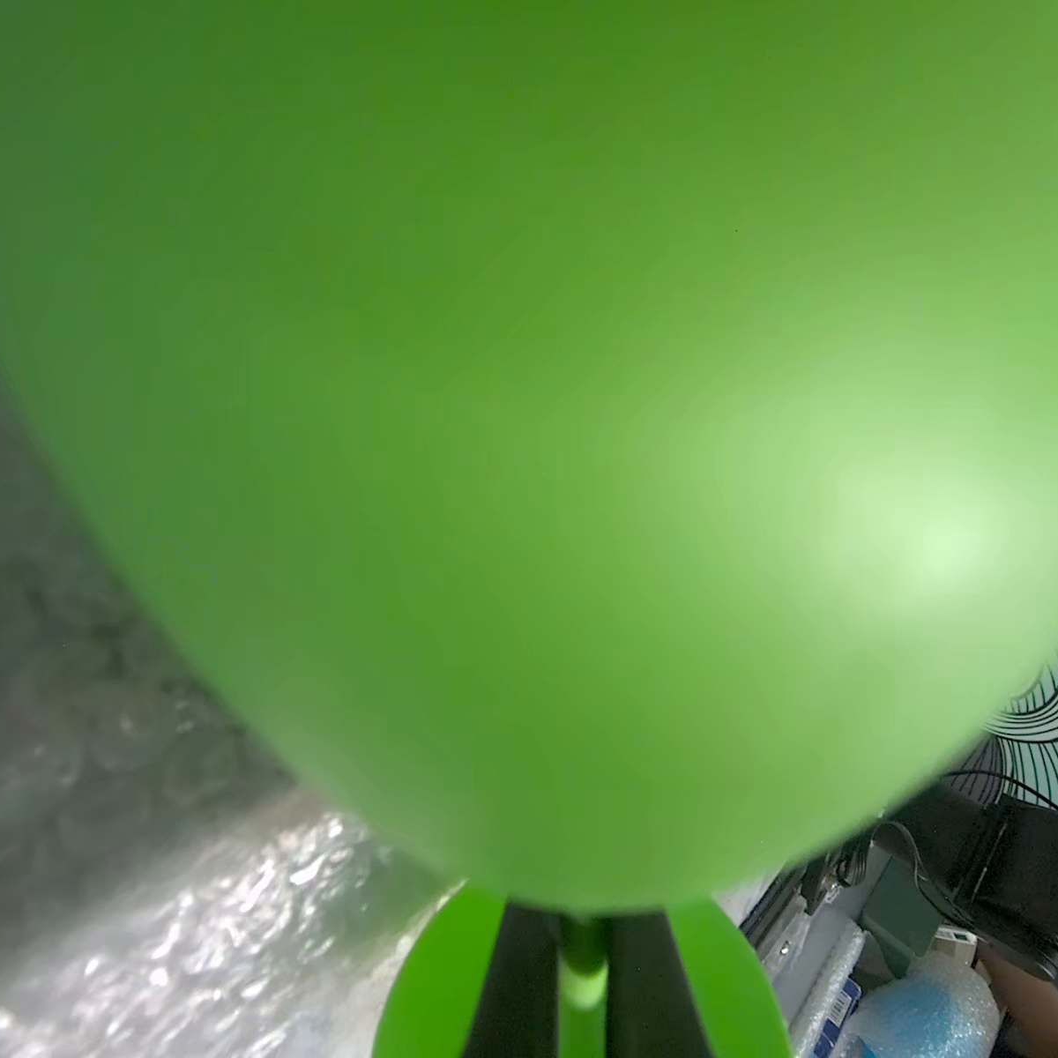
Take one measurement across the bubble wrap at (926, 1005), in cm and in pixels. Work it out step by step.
Actual size: about 12.8 cm
Edges: (860, 1005), (995, 1005)
Size in pixels = 995 - 860 = 135 px
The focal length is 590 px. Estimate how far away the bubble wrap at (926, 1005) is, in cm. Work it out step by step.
Distance from the camera = focal length * actual size / size in pixels = 590 * 12.8 / 135 = 55.9 cm
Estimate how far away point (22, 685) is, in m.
0.064
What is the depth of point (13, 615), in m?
0.062
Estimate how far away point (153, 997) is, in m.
0.086
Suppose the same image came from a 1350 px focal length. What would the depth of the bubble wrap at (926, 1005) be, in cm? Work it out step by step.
Distance from the camera = focal length * actual size / size in pixels = 1350 * 12.8 / 135 = 128.0 cm
